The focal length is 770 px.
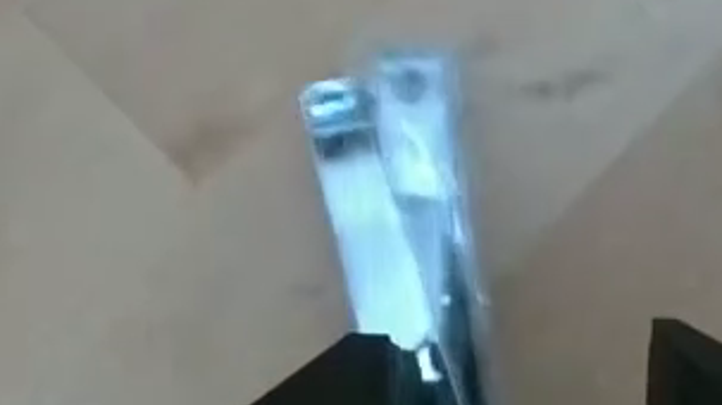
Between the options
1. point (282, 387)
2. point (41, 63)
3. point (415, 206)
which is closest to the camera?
point (282, 387)

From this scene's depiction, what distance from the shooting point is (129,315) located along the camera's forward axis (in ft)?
0.445

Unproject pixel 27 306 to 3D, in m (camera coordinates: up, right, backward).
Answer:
(-0.018, -0.057, -0.138)

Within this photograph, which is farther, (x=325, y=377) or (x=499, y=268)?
(x=499, y=268)

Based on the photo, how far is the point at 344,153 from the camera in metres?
0.126

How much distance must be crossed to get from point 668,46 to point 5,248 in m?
0.118

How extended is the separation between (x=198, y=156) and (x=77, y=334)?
37 mm

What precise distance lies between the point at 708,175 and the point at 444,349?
5.3 cm

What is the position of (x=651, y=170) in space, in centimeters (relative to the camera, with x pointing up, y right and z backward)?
(0.5, 4.8, -12.3)

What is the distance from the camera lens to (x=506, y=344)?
4.96 inches

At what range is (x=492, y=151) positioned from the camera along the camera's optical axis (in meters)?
0.127

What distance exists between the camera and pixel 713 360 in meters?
0.086

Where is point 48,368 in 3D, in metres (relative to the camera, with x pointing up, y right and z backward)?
(-0.028, -0.053, -0.137)

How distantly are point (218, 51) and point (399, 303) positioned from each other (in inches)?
2.13

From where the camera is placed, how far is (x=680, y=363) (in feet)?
0.287

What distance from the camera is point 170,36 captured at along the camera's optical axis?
137 mm

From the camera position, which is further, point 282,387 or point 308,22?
point 308,22

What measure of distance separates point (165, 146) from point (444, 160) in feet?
0.159

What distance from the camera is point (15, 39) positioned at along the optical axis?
14.1 cm

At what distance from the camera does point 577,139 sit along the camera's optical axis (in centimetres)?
12.6

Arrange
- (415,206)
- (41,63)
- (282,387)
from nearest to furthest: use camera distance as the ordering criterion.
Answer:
1. (282,387)
2. (415,206)
3. (41,63)

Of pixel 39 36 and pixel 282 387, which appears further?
pixel 39 36

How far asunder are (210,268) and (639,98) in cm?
7.7
